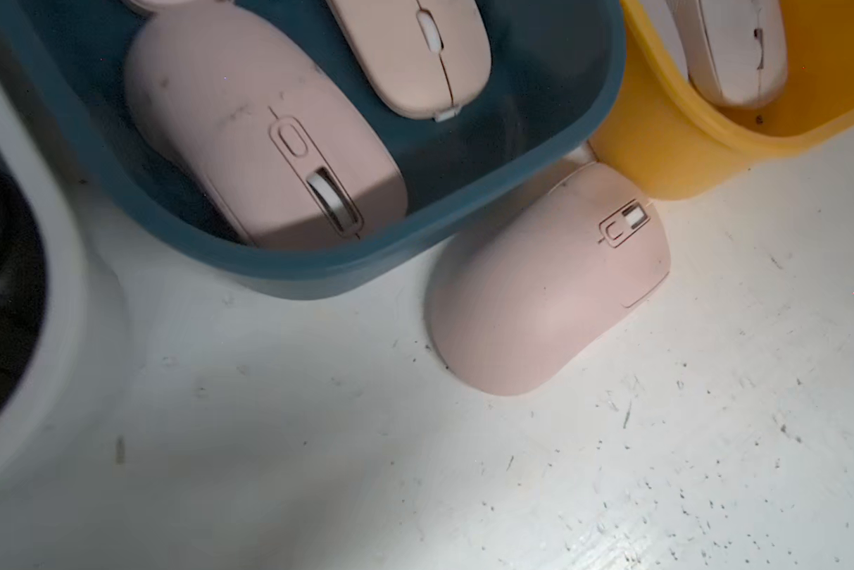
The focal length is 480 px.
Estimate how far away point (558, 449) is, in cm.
19.5
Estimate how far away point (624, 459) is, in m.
0.20
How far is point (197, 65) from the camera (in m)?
0.14
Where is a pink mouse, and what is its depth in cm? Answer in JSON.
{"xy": [575, 263], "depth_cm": 17.0}
